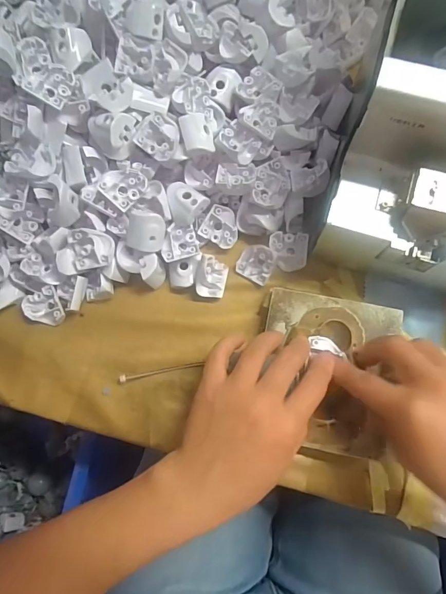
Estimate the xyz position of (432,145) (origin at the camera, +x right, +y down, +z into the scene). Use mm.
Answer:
(148, -107, 285)

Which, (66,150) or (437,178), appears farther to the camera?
(66,150)

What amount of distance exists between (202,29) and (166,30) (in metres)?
0.03

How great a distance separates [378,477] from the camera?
31.2 cm

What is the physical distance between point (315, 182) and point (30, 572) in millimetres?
328

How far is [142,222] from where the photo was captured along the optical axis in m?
0.32

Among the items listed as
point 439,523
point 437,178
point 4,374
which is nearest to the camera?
point 437,178

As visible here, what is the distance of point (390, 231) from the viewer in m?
0.28

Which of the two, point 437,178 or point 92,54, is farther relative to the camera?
point 92,54

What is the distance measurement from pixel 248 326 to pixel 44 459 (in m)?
0.51

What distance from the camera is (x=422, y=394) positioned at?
0.23m

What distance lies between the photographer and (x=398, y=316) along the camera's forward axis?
315 millimetres

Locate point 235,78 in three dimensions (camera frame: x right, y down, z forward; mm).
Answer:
(10, -185, 342)

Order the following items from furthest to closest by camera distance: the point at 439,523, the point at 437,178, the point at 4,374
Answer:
the point at 4,374, the point at 439,523, the point at 437,178

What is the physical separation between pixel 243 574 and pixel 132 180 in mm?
363

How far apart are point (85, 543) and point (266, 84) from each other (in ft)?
1.19

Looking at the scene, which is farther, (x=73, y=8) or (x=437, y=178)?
(x=73, y=8)

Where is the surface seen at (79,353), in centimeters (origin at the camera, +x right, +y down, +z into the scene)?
(-12.1, 4.8, 34.2)

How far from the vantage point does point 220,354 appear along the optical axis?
0.28 m

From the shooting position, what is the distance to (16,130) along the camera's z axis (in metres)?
0.32

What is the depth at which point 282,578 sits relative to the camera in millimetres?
389

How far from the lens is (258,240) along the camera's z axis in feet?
1.17

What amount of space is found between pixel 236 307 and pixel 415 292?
151 millimetres
